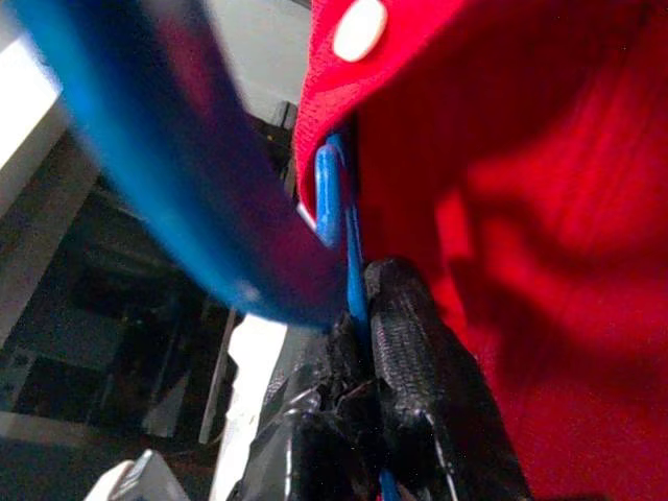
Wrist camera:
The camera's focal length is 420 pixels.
Point column 112, row 100 appears at a camera distance of 3 in.
Looking through the camera, point column 426, row 325 is about 3 in away.
From the lens, point column 172, row 52 is about 2 in away.
